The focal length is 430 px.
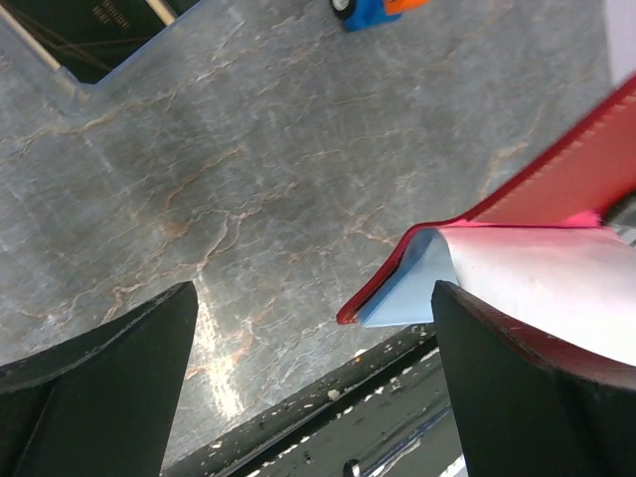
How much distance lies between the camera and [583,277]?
13.3cm

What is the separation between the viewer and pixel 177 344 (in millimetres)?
130

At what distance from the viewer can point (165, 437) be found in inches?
4.69

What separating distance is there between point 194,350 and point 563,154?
8.95 inches

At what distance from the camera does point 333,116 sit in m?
0.32

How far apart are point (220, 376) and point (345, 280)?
0.11 metres

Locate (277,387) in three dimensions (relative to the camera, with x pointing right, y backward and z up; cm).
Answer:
(-2.8, -29.7, -10.3)

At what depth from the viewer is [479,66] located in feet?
1.36

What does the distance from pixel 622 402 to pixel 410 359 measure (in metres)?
0.33

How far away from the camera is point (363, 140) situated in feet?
1.10

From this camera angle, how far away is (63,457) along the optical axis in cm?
7.2

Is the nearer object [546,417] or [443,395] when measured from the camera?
[546,417]

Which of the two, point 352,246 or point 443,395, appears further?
point 443,395

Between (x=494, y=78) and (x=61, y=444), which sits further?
(x=494, y=78)

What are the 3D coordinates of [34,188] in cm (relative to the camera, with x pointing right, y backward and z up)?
(-14.3, -21.5, 2.5)

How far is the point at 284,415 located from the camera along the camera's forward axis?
11.90 inches

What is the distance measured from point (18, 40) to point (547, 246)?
0.25 meters

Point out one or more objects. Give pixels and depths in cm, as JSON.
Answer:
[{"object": "pale blue card", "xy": [403, 293], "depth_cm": 16.7}]
